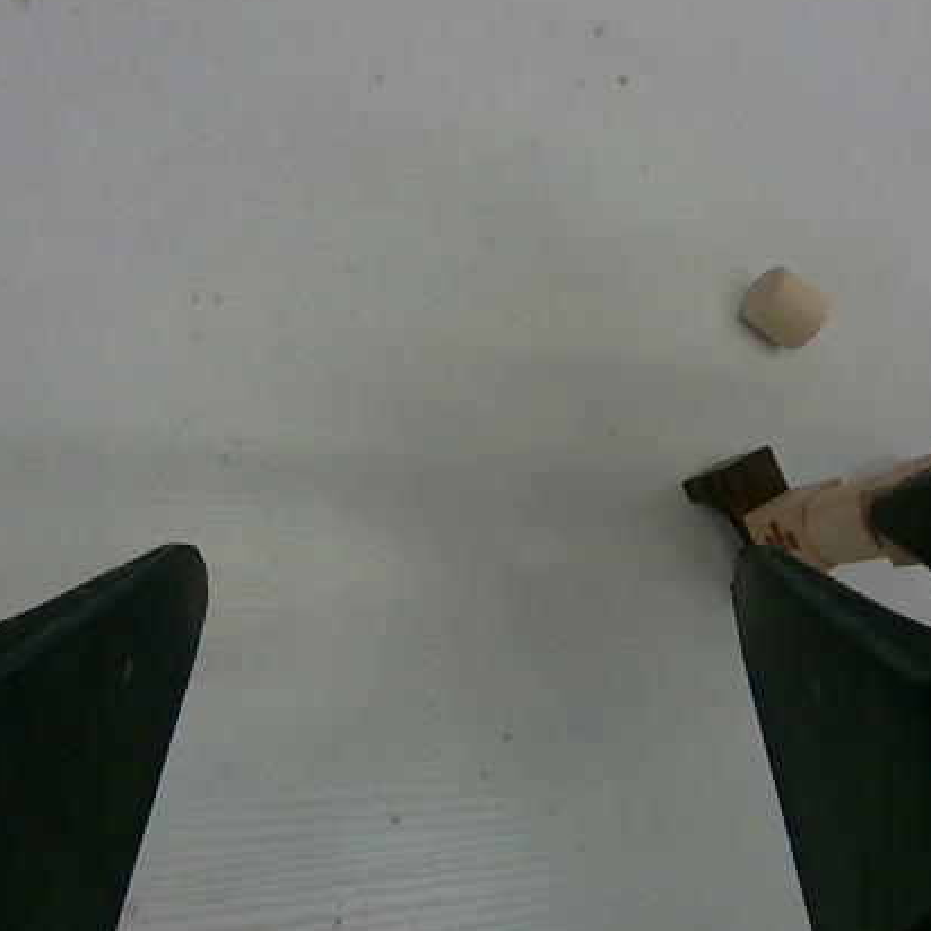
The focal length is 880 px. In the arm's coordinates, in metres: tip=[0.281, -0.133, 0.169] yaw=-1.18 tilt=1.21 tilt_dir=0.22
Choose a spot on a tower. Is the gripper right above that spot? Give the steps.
Tower: pixel (837, 518)
Going straight down, the gripper lands at: (268, 683)
Offset right in the image: about 0.187 m
Offset up in the image: about 0.060 m
Image right, in the arm's axes = (cos(yaw), sin(yaw)) = (cos(-1.18), sin(-1.18)) = (0.381, -0.925)
Image up, in the arm's axes = (-sin(yaw), cos(yaw)) = (0.925, 0.381)
Move = offset right * image right + offset up * image up = 0.187 * (0.381, -0.925) + 0.060 * (0.925, 0.381) = (0.127, -0.150) m
Goal = tip + move = (0.281, -0.133) + (0.127, -0.150) = (0.408, -0.283) m
Length of the move = sqrt(0.127^2 + (-0.150)^2) = 0.197 m
Lined up (within 0.02 m)? 0.197 >= 0.02, so no
